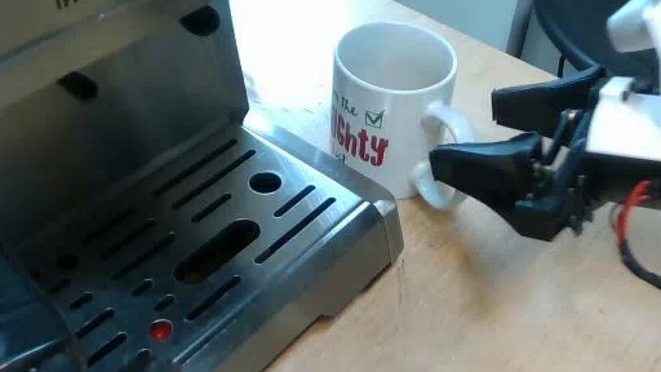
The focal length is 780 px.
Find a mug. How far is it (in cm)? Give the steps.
Location: (394, 69)
Edges: (399, 198), (408, 23)
Size in the image = √((408 − 399)² + (198 − 23)²) = 175 px
True size ≈ 11.8 cm
Distance = focal length × true size / size in the image = 780 × 11.8 / 175 = 52.6 cm
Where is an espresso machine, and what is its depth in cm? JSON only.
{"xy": [159, 233], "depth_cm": 42.7}
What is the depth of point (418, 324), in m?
0.470
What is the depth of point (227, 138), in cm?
48.6
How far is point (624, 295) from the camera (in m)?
0.504
